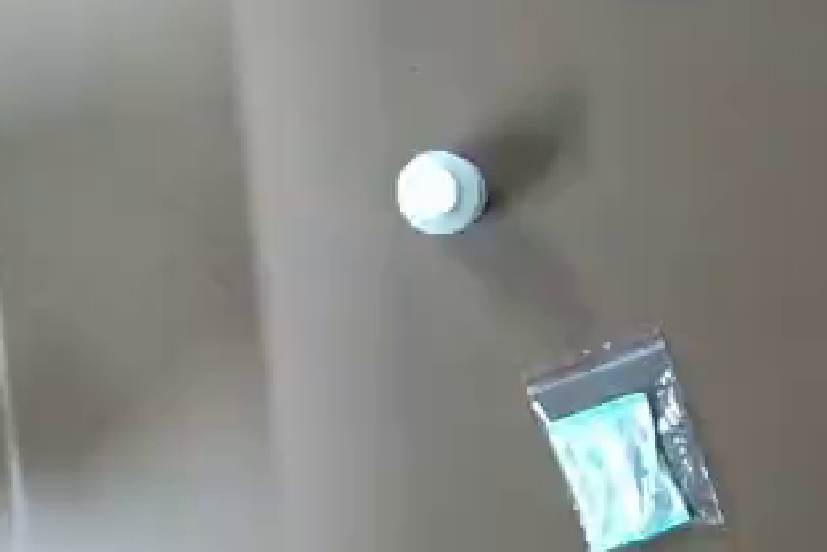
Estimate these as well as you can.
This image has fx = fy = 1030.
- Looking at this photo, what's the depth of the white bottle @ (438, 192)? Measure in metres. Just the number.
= 0.544
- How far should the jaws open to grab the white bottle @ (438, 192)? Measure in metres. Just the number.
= 0.052
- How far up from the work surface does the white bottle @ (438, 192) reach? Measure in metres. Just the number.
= 0.090
